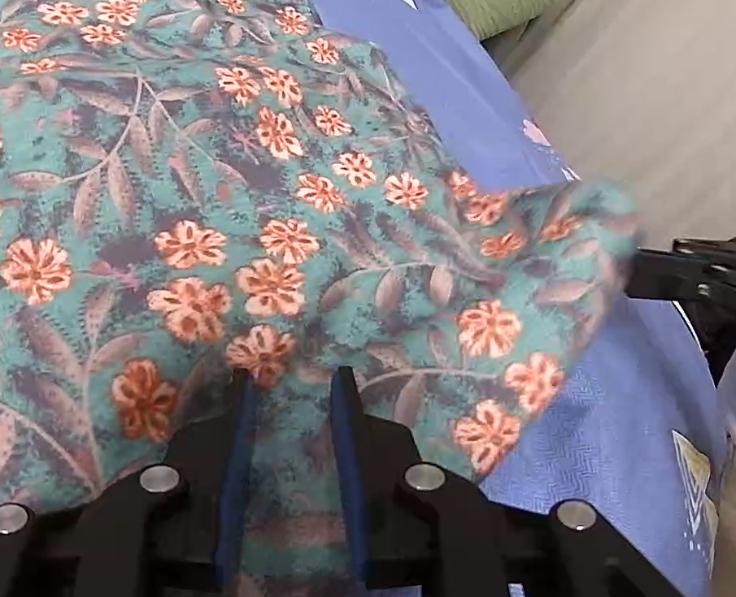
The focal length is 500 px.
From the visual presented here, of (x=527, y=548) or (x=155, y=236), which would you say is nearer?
(x=527, y=548)

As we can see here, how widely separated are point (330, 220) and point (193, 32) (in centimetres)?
12.4

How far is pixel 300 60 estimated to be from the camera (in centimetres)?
21.7

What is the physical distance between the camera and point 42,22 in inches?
6.04

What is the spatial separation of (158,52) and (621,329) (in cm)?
30.5

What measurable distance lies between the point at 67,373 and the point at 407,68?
31.9 cm

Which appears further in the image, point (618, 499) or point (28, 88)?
point (618, 499)

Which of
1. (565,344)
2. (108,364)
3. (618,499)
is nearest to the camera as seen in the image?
(108,364)

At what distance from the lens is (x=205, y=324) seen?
4.94 inches

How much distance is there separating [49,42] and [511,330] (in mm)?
205

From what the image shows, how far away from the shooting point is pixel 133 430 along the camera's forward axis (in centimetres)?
10.1

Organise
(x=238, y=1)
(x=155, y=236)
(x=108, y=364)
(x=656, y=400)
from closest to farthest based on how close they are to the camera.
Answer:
(x=108, y=364), (x=155, y=236), (x=238, y=1), (x=656, y=400)

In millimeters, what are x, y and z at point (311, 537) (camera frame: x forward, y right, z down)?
(113, -12, 59)

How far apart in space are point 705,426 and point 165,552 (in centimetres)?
40.4

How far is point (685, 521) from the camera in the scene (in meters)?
0.224

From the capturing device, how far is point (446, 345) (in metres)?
0.155

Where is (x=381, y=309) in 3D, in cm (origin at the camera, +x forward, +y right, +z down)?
(15.9, 0.4, 0.3)

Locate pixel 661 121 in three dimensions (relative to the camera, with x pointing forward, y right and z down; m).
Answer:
(0.968, 0.700, -0.385)

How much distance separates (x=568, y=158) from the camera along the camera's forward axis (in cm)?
115.5

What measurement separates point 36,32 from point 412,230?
175 mm

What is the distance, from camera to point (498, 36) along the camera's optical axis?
1084 millimetres

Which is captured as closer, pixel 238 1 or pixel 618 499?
pixel 618 499

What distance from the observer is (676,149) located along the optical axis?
965 mm
